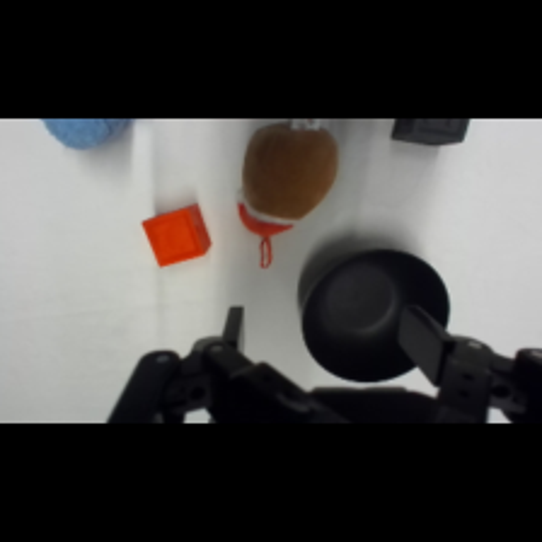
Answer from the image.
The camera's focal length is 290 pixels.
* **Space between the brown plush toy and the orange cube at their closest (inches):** 1.6in
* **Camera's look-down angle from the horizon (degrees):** 73 degrees
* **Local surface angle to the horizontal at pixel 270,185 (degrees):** 28 degrees
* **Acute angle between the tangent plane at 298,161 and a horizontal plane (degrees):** 6 degrees
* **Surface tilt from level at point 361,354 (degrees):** 64 degrees
